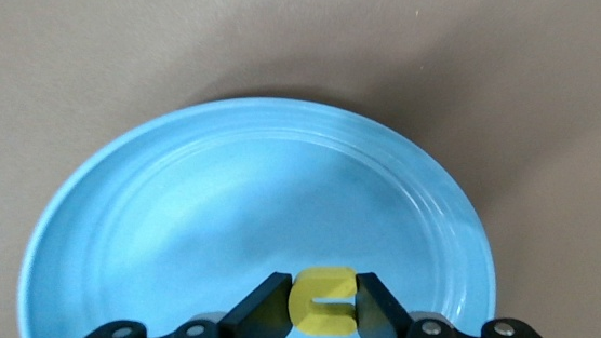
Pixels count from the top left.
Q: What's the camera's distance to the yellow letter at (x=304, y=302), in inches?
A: 5.4 in
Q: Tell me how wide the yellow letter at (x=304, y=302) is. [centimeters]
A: 2.3 cm
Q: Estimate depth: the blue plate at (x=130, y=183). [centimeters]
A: 17.1 cm
